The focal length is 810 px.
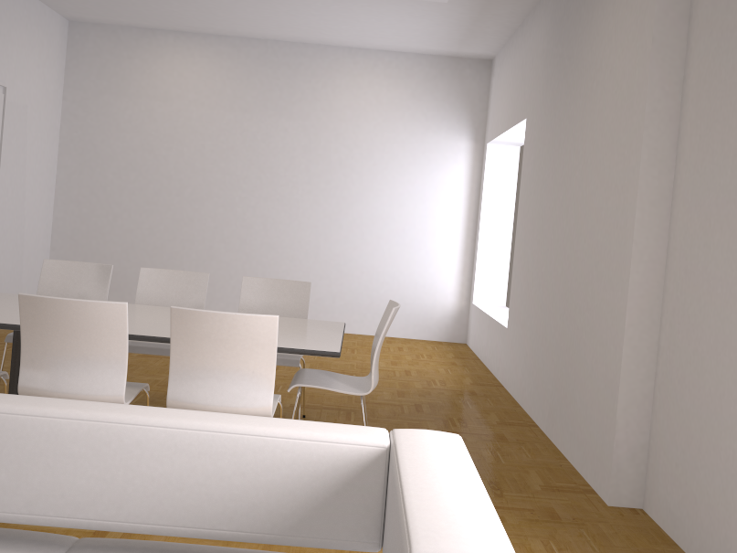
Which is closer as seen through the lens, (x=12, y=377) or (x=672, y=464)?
(x=672, y=464)

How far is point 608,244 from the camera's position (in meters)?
4.61

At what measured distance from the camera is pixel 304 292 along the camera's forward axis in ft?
18.3

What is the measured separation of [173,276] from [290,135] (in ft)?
15.1

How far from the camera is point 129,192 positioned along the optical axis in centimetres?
989

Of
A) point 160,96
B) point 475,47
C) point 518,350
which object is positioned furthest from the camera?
point 160,96

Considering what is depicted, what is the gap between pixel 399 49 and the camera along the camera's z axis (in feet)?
31.8

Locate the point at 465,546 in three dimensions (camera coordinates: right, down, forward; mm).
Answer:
(156, 434, 1326)

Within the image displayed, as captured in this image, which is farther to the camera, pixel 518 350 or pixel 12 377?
pixel 518 350

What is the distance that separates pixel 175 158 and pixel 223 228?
3.37 ft

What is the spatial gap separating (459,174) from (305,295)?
190 inches

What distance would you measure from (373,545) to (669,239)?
287cm

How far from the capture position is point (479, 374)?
26.0 feet

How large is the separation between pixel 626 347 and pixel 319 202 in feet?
20.2

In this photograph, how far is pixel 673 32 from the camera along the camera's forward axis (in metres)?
4.13

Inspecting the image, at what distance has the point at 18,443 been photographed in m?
1.90

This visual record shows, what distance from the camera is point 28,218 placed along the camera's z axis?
30.2 ft

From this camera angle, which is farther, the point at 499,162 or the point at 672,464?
the point at 499,162

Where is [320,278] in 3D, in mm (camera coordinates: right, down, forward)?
(-595, 20, 9982)

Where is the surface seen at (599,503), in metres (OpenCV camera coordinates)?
(1.22, 1.19, 4.32)

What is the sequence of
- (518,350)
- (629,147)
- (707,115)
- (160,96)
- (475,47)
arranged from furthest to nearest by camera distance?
(160,96) > (475,47) > (518,350) > (629,147) > (707,115)

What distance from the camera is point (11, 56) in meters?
8.33

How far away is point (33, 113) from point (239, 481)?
8.24m
